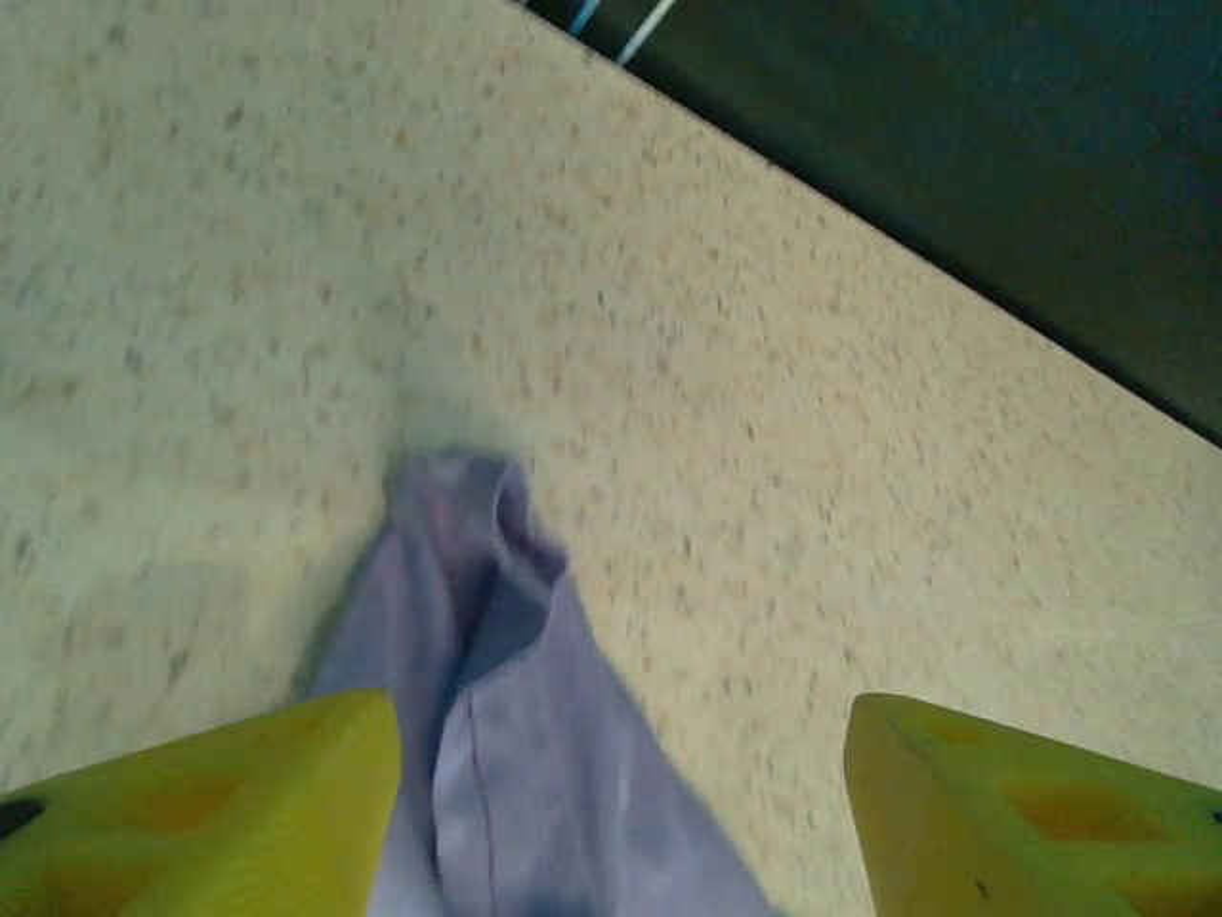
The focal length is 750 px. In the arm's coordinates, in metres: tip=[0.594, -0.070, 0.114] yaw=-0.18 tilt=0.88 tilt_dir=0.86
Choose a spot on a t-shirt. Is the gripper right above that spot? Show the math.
T-shirt: at (506, 709)
Going straight down, the gripper lands at: (416, 695)
Gap right in the image ~ 0.023 m
Gap up in the image ~ -0.004 m
Image right, in the arm's axes = (cos(yaw), sin(yaw)) = (cos(-0.18), sin(-0.18)) = (0.984, -0.179)
Image up, in the arm's axes = (-sin(yaw), cos(yaw)) = (0.179, 0.984)
Move = gap right * image right + gap up * image up = 0.023 * (0.984, -0.179) + (-0.004) * (0.179, 0.984) = (0.022, -0.008) m
Target = tip + move = (0.594, -0.070) + (0.022, -0.008) = (0.616, -0.078) m
Distance to move = sqrt(0.022**2 + (-0.008)**2) = 0.023 m
Lined up (within 0.02 m)? 0.023 >= 0.02, so no
